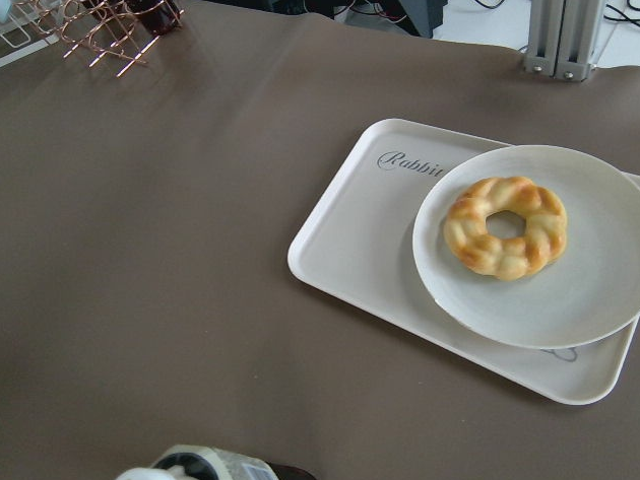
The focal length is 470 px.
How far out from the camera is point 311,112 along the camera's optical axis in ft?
1.975

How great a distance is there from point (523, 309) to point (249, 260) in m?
0.278

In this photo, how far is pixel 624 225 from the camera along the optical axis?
0.400 metres

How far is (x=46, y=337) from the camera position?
1.791 feet

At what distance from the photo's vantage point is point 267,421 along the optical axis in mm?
420

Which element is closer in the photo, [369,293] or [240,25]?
[369,293]

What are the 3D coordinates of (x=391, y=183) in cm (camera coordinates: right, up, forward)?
(7.7, 6.2, 50.8)

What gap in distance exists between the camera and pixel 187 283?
0.524 metres

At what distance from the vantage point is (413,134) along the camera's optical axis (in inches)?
20.84

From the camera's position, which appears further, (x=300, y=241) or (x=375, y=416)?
(x=300, y=241)

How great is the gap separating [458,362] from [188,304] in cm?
28.5

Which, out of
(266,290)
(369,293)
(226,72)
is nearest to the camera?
(369,293)

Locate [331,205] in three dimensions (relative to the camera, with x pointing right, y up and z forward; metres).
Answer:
(0.013, 0.038, 0.516)

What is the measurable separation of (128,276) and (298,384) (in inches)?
10.10

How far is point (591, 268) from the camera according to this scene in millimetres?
398

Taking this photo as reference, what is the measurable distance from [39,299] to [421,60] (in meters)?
0.560

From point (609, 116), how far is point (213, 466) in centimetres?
47.9

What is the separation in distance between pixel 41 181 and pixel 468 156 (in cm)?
60.8

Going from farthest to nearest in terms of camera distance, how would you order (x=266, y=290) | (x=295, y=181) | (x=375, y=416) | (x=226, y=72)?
(x=226, y=72) → (x=295, y=181) → (x=266, y=290) → (x=375, y=416)

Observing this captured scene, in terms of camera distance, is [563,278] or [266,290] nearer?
[563,278]

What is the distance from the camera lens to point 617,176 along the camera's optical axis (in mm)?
407

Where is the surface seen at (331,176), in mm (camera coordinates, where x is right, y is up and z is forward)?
(13, 74, 539)

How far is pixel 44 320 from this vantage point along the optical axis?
0.560 m
